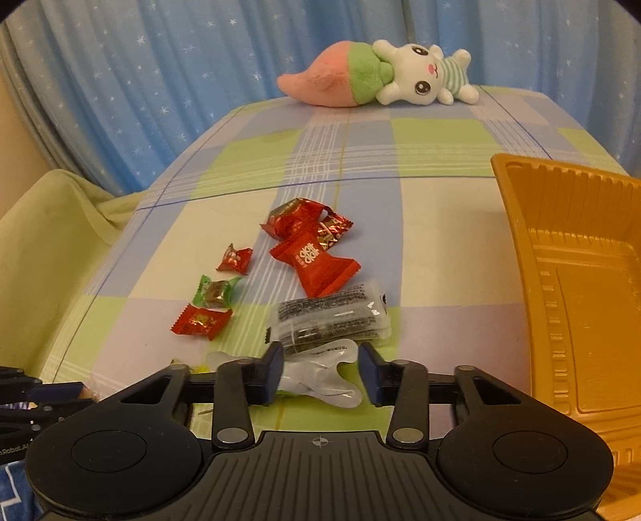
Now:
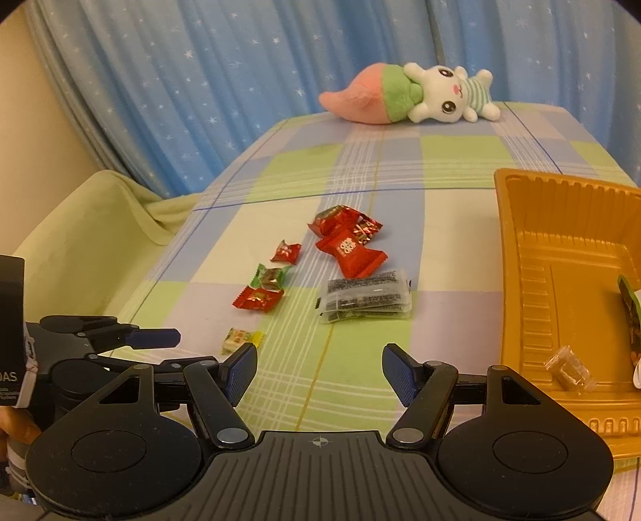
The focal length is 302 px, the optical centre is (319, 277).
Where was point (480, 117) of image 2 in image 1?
[456, 100]
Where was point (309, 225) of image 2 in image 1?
[262, 226]
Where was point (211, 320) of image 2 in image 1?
[150, 346]
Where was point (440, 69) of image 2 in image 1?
[413, 47]
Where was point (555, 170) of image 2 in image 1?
[547, 157]
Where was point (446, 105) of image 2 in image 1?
[419, 85]
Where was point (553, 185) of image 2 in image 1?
[557, 174]
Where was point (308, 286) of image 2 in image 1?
[262, 302]
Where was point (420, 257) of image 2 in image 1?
[401, 262]
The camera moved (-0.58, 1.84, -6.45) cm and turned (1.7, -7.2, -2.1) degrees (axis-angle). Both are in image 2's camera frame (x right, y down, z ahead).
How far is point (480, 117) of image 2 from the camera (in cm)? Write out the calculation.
Match in image 1: (456, 100)
Lens distortion: too large to triangulate
Estimated depth ≈ 49.0 cm
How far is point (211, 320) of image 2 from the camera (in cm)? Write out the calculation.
Match in image 1: (150, 346)
Lens distortion: too large to triangulate
Estimated depth ≈ 32.8 cm
